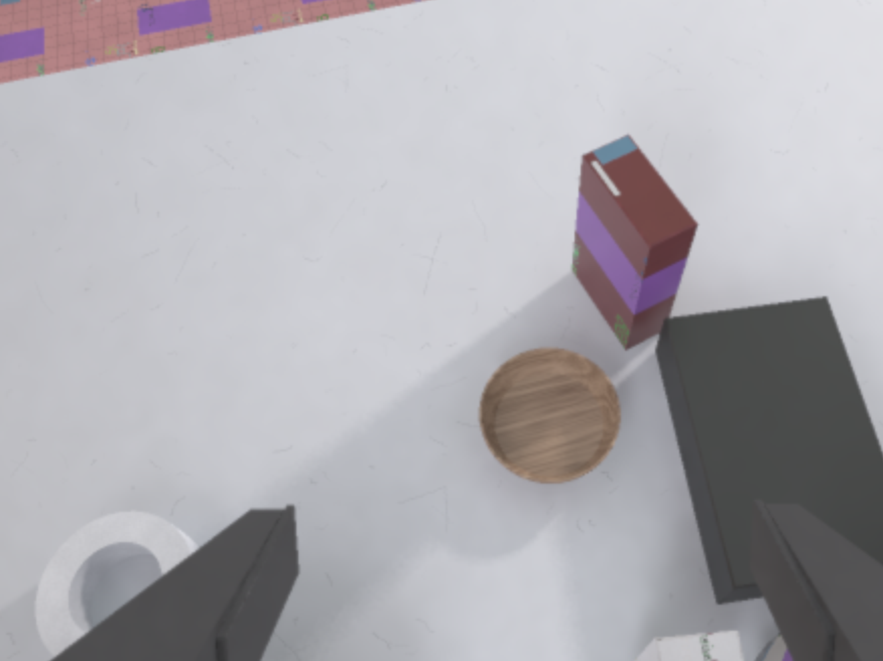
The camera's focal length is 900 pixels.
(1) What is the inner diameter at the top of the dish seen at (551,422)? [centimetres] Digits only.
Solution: 5.3
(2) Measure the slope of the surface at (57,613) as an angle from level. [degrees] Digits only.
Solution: 1
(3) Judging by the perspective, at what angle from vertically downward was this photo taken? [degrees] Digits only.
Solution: 26
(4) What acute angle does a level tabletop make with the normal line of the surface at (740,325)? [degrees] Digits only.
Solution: 90
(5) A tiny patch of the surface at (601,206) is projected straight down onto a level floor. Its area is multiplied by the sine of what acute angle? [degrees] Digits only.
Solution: 0
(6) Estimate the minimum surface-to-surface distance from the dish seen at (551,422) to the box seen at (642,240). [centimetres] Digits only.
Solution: 1.9
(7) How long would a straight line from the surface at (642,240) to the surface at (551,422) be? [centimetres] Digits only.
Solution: 9.1
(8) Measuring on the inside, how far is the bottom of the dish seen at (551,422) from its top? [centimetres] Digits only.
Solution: 1.2
